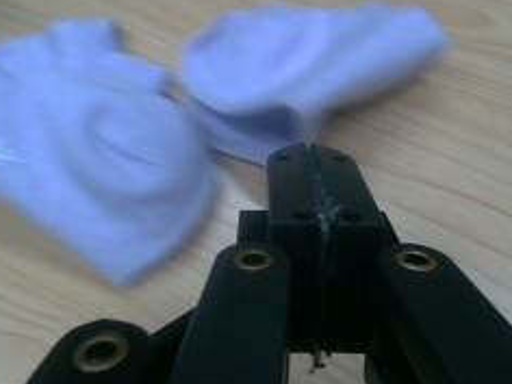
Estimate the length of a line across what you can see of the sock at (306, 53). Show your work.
Physical span: about 8.6 cm
Edges: (198, 119), (385, 6)
Apparent span = sqrt((385 - 198)^2 + (119 - 6)^2) = 218 px
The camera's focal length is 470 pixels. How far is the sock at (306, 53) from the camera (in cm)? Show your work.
Distance = focal length * physical span / apparent span = 470 * 8.6 / 218 = 18.5 cm
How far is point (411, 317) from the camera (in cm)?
6.2
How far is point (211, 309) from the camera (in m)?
0.063
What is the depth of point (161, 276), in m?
0.160
